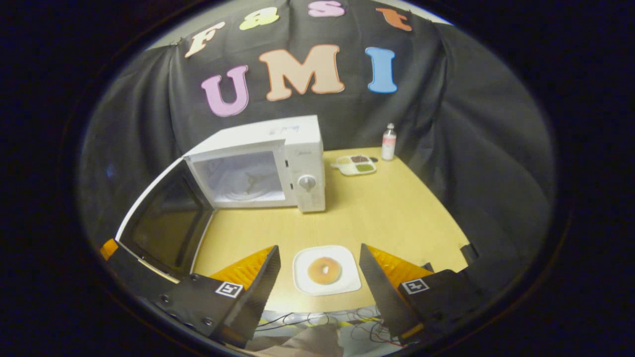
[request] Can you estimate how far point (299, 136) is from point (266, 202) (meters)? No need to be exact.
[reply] Approximately 0.26 m.
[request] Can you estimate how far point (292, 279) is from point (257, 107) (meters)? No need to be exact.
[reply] Approximately 0.80 m.
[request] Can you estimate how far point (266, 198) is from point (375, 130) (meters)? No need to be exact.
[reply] Approximately 0.66 m.
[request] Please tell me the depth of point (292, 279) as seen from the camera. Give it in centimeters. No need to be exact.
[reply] Looks like 29 cm.
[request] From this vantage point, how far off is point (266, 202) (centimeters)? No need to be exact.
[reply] Close to 49 cm.
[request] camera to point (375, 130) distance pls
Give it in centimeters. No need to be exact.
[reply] Depth: 76 cm.
